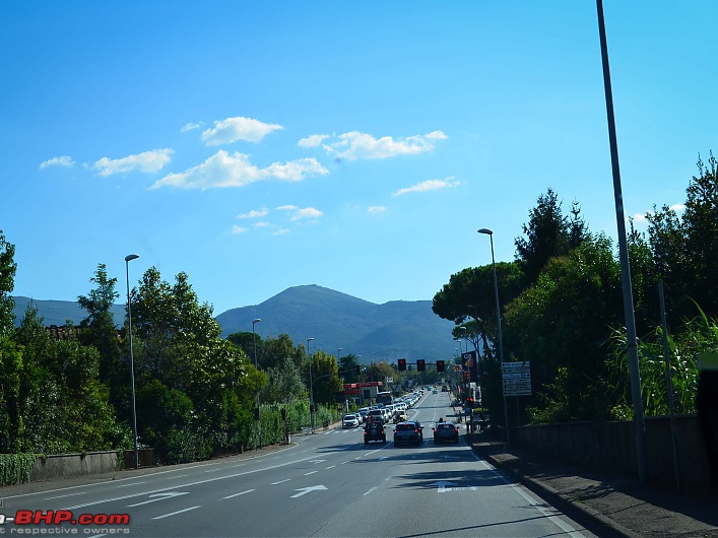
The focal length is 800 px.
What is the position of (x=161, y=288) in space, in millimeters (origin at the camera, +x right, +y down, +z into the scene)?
(-13264, 1334, 53561)

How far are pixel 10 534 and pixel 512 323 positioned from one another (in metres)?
42.7

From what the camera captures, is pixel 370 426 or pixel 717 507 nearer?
pixel 717 507

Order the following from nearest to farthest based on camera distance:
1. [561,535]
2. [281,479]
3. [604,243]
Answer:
1. [561,535]
2. [281,479]
3. [604,243]

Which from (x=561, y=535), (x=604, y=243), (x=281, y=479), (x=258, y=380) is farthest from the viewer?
(x=258, y=380)

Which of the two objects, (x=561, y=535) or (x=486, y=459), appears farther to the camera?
(x=486, y=459)

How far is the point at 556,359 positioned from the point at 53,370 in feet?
80.4

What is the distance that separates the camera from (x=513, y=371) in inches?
1704

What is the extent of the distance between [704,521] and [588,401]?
17.7 m

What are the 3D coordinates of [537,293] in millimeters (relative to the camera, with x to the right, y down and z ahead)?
(9168, 1278, 41164)

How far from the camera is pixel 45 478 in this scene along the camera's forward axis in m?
32.4

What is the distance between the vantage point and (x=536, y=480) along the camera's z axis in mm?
20848

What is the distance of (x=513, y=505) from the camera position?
54.4 feet

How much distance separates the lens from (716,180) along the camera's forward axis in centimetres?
2663

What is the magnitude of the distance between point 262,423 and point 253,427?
176 inches

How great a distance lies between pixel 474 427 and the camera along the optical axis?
72.6m

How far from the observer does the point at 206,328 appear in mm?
53830

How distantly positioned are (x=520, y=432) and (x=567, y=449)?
14.6 m

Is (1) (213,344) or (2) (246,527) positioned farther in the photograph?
(1) (213,344)

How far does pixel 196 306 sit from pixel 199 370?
15.0 ft

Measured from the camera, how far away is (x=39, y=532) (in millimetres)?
12835

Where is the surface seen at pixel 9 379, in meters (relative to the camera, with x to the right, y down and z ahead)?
(-14.91, 4.70, 33.84)

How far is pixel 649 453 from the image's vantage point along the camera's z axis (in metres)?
17.5
